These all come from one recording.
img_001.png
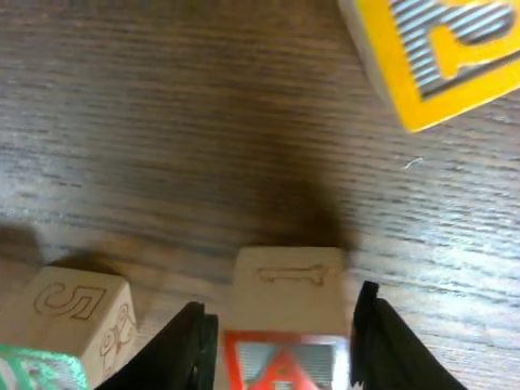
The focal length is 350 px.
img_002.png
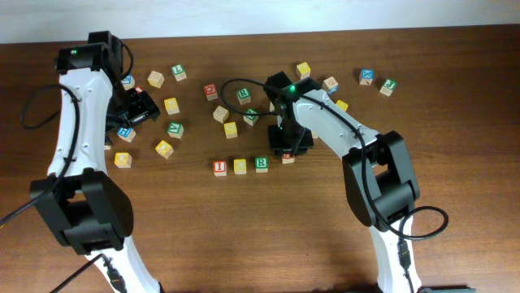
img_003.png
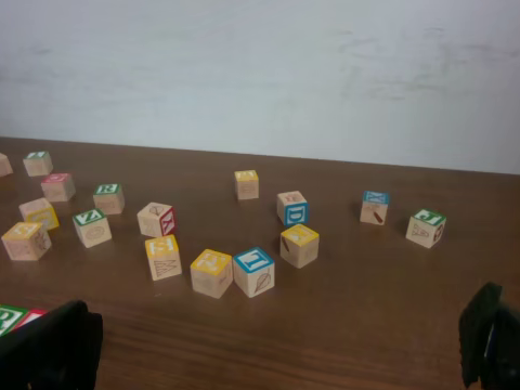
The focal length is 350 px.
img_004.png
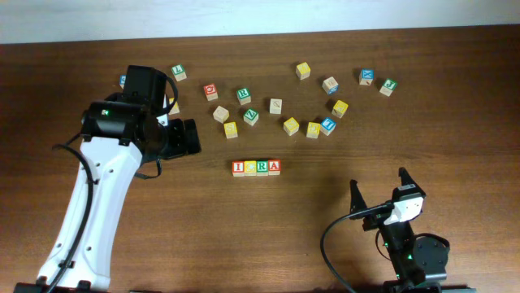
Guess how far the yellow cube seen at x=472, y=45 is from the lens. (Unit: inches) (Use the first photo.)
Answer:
1.8
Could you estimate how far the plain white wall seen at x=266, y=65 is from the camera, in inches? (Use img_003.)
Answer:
22.5
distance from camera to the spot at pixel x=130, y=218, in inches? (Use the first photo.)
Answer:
4.2
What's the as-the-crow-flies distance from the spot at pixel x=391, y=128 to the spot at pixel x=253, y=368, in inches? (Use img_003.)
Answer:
17.7
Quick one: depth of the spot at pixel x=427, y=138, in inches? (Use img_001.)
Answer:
3.3
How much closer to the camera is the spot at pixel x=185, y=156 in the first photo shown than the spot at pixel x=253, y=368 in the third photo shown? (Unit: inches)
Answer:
7.0
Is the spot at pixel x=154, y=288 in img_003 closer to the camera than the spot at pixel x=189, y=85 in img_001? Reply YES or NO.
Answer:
NO
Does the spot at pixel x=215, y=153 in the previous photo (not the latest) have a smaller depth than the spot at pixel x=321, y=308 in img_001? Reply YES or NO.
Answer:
NO
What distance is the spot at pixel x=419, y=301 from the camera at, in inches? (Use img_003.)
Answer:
13.0
